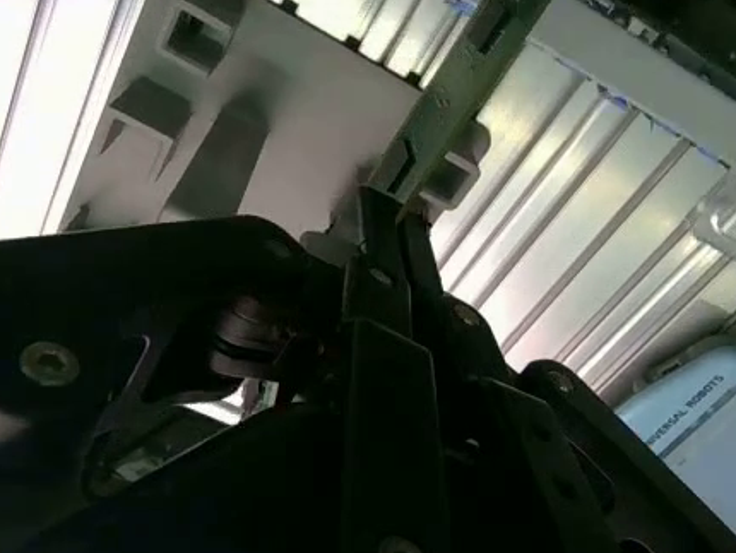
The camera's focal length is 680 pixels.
**How far are the spot at <124, 243> and the spot at <700, 2> from each other in cm?**
32.6 centimetres

**How far are the spot at <178, 81> and the spot at <683, 89> from each other in cm?**
27.1 centimetres

**How far are the spot at <563, 339> and the spot at <712, 221> from each other in cm?**
21.8 centimetres

**Quick one: depth of the spot at <712, 221> in cm?**
28.1 centimetres

**Which is at less depth: the spot at <91, 439> or the spot at <124, 243>?**
the spot at <91, 439>

**For this photo, is the spot at <700, 2> or the spot at <683, 89> closer to the camera?**
the spot at <683, 89>

**Which is further off, the spot at <563, 339> or the spot at <178, 81>?**
the spot at <563, 339>

